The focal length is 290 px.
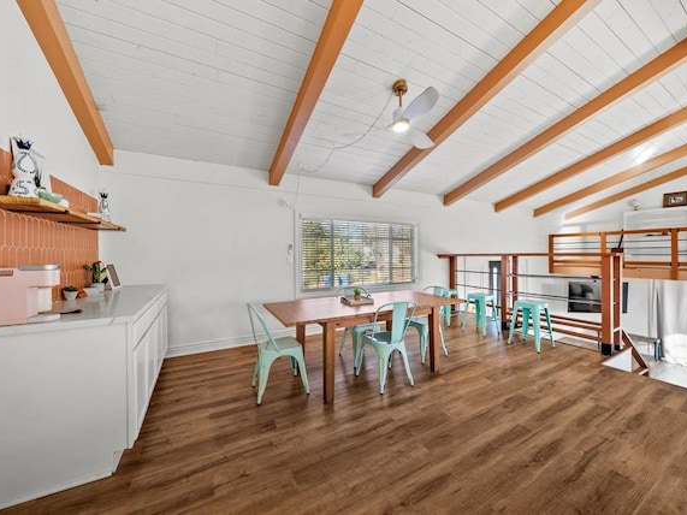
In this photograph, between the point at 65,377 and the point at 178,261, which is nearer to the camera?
the point at 65,377

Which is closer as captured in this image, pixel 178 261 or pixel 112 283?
pixel 112 283

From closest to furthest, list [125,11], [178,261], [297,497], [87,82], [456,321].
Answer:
[297,497]
[125,11]
[87,82]
[178,261]
[456,321]

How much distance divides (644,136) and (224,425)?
20.5 feet

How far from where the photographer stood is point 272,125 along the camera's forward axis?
3313mm

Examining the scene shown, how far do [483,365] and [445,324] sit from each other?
5.77 ft

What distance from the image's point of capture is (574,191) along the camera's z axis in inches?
246

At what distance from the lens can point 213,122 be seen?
3193mm

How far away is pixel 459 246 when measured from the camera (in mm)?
6143

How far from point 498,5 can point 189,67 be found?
2589 mm

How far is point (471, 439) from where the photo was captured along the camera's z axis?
6.47 feet

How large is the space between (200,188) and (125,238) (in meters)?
1.04

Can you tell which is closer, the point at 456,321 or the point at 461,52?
the point at 461,52

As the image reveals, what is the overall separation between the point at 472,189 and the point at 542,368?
3.26 metres

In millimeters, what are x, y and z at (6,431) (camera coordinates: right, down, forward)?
(-1699, 880, 1526)

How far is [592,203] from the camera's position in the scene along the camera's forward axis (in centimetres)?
688

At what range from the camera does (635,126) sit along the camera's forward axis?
12.9 feet

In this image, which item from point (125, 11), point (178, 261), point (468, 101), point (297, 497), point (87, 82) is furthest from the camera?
point (178, 261)

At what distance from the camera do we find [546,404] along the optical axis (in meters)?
2.37

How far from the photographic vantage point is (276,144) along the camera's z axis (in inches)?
144

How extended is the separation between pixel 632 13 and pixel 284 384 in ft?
15.0

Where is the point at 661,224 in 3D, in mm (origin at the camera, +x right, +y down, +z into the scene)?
(6942, -720, 6031)

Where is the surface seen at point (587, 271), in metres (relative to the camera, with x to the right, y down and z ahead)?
(5.79, 0.33, 6.61)
